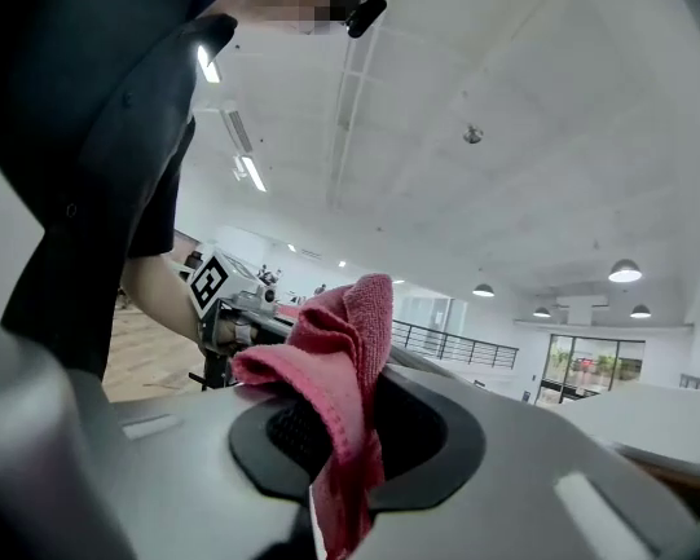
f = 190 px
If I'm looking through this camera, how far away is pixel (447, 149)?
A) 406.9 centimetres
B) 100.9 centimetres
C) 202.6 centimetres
C
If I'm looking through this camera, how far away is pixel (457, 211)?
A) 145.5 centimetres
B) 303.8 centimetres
B
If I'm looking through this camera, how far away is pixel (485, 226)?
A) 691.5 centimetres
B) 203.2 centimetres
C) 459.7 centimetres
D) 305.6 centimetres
D
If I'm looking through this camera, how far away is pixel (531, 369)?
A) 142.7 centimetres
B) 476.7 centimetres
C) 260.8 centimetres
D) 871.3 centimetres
B
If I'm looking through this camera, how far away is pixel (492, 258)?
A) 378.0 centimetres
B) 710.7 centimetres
A
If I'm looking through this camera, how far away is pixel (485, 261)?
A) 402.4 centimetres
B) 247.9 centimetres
A
